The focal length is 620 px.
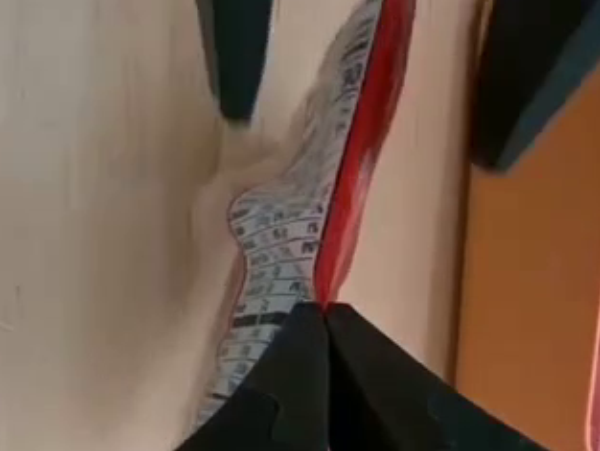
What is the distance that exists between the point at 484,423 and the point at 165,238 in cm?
15.2

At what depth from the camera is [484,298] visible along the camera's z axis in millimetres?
273

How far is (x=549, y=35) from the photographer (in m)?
0.12

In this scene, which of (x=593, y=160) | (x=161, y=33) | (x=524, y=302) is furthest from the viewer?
(x=524, y=302)

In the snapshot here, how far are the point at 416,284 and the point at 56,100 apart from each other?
0.17 meters

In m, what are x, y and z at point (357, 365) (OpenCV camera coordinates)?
(0.007, 0.018, 0.081)

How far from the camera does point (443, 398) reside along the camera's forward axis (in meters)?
0.07

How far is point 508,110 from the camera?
0.410 ft

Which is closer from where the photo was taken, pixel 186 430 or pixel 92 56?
pixel 92 56

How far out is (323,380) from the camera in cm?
7.6

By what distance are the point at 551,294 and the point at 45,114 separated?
18.9 centimetres

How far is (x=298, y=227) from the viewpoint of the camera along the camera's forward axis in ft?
0.40

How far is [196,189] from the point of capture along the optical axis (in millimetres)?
207

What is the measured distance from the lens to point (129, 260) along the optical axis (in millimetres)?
196

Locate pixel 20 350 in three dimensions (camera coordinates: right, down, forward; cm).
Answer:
(-8.3, 3.7, 18.0)

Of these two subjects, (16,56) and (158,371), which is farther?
(158,371)

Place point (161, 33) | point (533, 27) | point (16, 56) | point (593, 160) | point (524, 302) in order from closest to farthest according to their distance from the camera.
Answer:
1. point (533, 27)
2. point (16, 56)
3. point (161, 33)
4. point (593, 160)
5. point (524, 302)

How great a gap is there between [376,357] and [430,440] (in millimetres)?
21

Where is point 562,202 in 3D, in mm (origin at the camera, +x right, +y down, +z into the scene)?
(96, -9, 233)

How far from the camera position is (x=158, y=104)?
7.70 inches

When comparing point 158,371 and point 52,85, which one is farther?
point 158,371

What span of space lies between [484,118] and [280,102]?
4.03 inches
